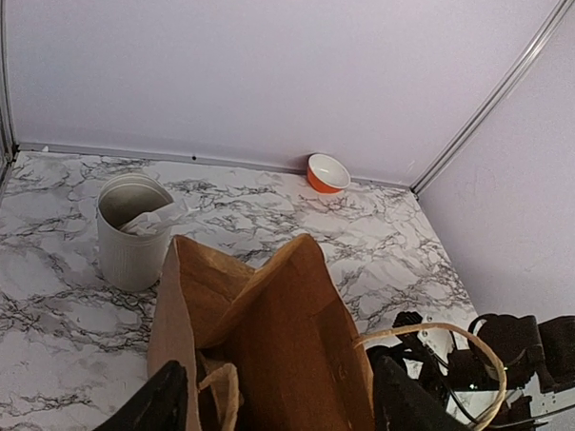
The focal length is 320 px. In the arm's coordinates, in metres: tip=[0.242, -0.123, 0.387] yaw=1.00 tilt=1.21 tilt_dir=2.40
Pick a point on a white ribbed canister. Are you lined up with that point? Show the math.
White ribbed canister: pixel (131, 259)
Spot straight below the gripper: (167, 424)
Error right in the picture: about -0.087 m
Error up in the picture: about 0.193 m
Picture right, in the arm's axes = (cos(yaw), sin(yaw)) = (cos(1.00), sin(1.00)) = (0.540, 0.841)
Picture up, in the arm's axes = (-sin(yaw), cos(yaw)) = (-0.841, 0.540)
Move = error right * picture right + error up * picture up = -0.087 * (0.540, 0.841) + 0.193 * (-0.841, 0.540) = (-0.209, 0.031) m
Goal = tip + move = (0.242, -0.123) + (-0.209, 0.031) = (0.033, -0.092) m
Distance to move = sqrt((-0.209)^2 + 0.031^2) = 0.211 m
Lined up (within 0.02 m)? 0.211 >= 0.02, so no
